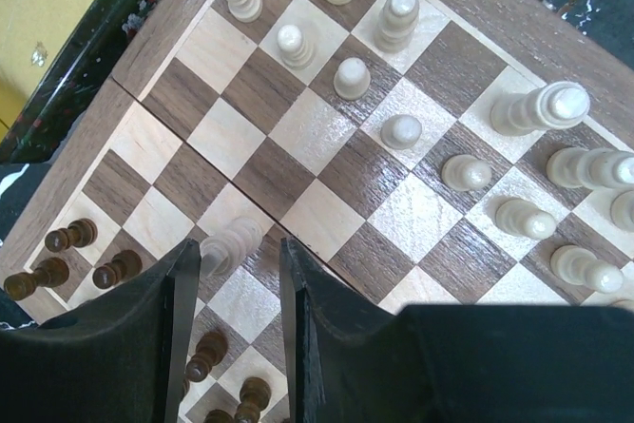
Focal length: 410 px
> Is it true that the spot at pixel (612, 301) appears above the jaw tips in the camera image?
no
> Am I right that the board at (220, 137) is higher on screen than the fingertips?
yes
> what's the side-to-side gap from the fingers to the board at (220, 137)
left: 10 mm
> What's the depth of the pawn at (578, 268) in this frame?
161 mm
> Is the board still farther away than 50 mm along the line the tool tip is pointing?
yes
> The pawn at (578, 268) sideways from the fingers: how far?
right: 134 mm
